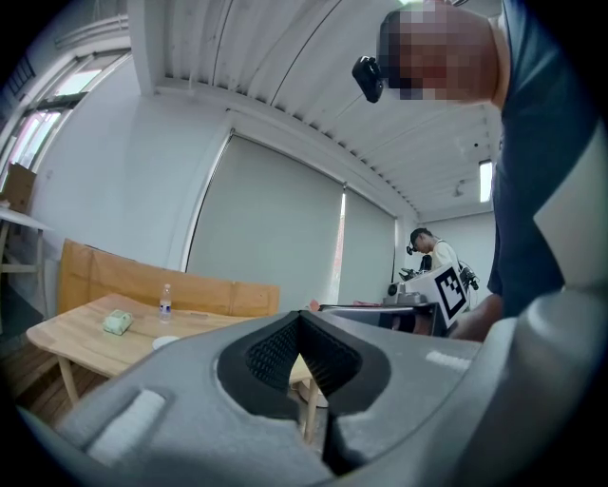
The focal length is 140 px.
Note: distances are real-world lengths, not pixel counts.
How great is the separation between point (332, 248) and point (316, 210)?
57.0 cm

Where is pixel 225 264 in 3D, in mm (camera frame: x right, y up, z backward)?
(-744, -210, -1261)

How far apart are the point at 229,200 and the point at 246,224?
11.86 inches

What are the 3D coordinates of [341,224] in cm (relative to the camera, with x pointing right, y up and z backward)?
(57.0, 27.1, -210.4)

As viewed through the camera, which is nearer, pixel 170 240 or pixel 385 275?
pixel 170 240

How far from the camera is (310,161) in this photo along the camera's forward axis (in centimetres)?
182.5

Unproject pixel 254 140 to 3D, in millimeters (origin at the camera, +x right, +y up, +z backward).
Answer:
(-611, 1269, -1497)

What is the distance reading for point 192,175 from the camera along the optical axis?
100.6cm

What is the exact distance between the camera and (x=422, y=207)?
302.2 centimetres

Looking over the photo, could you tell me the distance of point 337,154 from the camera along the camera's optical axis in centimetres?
183.6

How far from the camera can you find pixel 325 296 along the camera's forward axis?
1832 millimetres

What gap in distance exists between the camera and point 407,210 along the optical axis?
299.6 cm

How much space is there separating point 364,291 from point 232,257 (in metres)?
2.10

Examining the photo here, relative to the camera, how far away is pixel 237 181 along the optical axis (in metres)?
1.38

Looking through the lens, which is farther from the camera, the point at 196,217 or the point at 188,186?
the point at 196,217

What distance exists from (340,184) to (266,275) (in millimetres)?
1798

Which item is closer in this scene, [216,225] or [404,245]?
[216,225]

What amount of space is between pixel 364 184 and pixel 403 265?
6.471 feet

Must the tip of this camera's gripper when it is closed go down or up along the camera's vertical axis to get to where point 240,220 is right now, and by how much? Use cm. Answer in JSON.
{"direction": "up", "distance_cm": 28.5}

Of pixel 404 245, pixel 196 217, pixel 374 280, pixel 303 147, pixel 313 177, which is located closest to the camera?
pixel 196 217

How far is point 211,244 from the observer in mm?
1210

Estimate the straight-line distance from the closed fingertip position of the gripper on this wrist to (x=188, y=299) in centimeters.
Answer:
121.5

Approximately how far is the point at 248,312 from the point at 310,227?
1188mm

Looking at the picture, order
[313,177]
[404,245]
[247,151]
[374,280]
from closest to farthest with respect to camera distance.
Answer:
[247,151] → [313,177] → [374,280] → [404,245]

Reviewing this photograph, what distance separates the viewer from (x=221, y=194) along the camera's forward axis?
129.1 centimetres

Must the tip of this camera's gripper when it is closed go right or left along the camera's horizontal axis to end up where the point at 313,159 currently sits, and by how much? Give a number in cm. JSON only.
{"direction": "right", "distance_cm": 13.6}

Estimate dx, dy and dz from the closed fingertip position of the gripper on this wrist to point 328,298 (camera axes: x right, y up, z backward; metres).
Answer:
(0.325, -0.696, -1.745)
